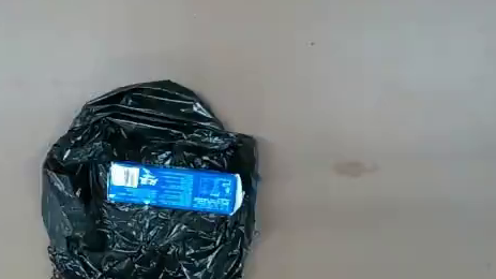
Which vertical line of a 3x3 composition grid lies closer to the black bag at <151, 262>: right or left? left
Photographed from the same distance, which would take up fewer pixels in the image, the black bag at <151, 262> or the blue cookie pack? the blue cookie pack
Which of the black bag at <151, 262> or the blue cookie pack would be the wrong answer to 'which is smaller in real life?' the black bag
